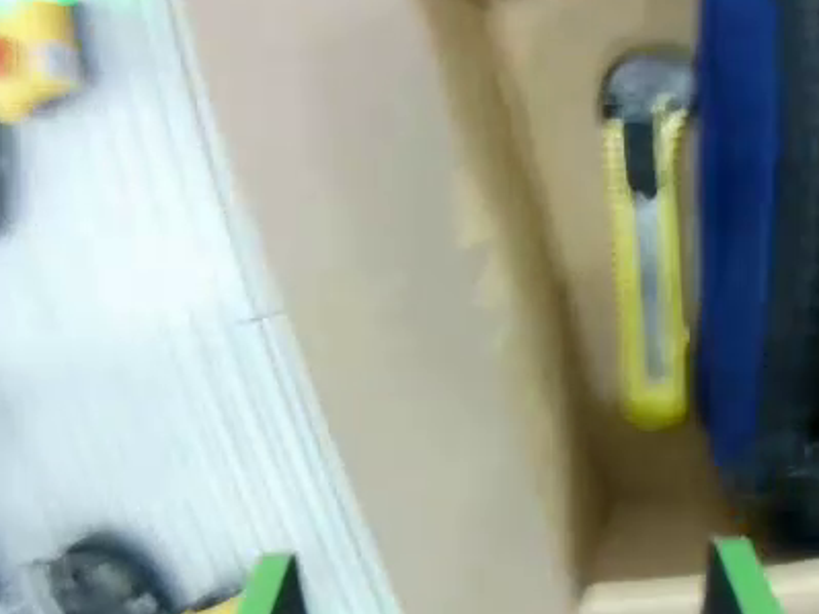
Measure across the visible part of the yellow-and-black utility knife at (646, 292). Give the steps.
Physical span ≈ 15.3 cm
Endpoints: (646, 50), (646, 428)
Span in the image = 428 - 50 = 378 px
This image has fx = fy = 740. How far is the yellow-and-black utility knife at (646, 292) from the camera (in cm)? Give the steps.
Distance from the camera = focal length * physical span / span in the image = 740 * 15.3 / 378 = 30.0 cm
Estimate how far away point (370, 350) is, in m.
0.338
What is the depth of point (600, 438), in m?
0.313
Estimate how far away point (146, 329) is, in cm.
54.0
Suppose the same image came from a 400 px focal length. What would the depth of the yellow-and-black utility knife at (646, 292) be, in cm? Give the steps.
Distance from the camera = focal length * physical span / span in the image = 400 * 15.3 / 378 = 16.2 cm
